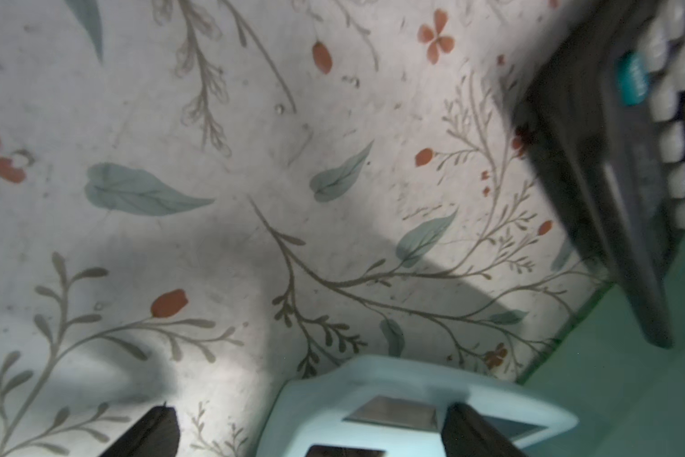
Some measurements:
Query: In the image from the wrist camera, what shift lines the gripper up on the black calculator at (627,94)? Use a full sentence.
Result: The end effector points straight at the black calculator at (627,94) after shifting 110 millimetres to the right and 85 millimetres up.
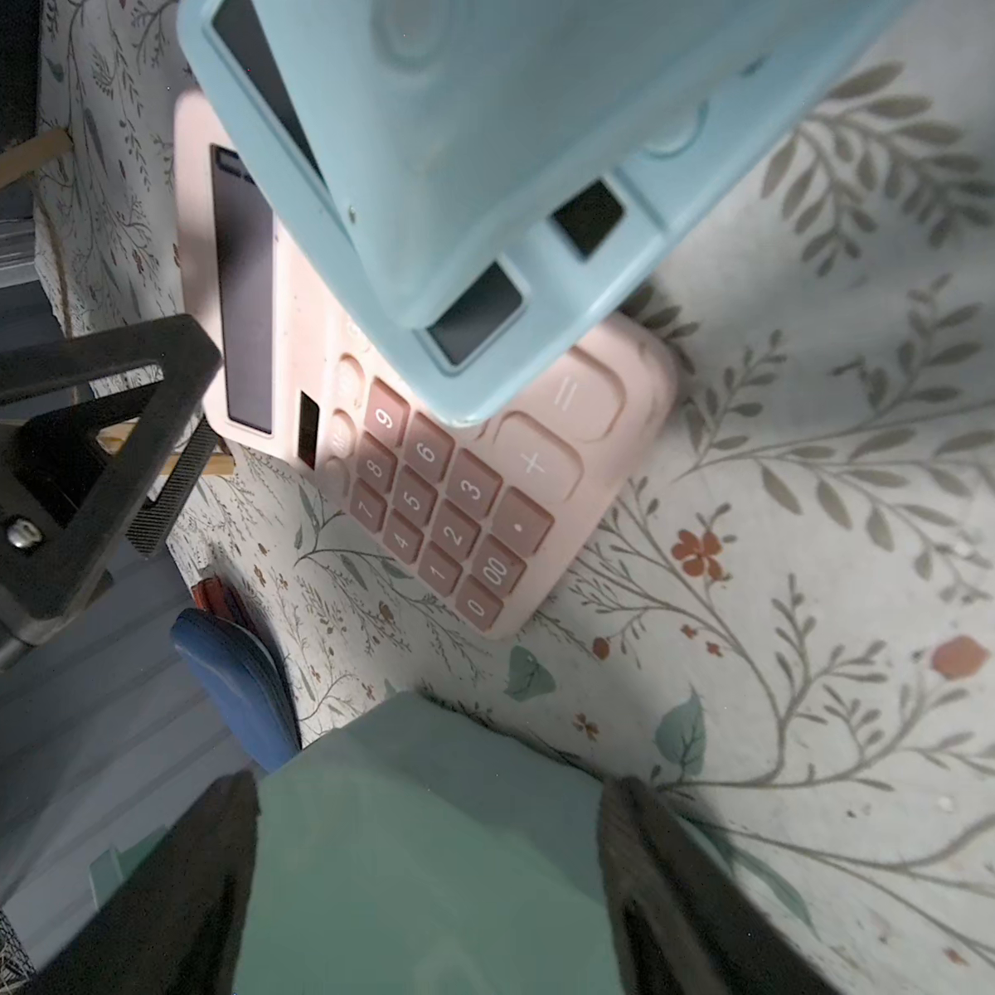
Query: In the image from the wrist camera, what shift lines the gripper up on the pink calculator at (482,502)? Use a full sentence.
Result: The end effector points straight at the pink calculator at (482,502) after shifting 12 millimetres to the right and 15 millimetres up.
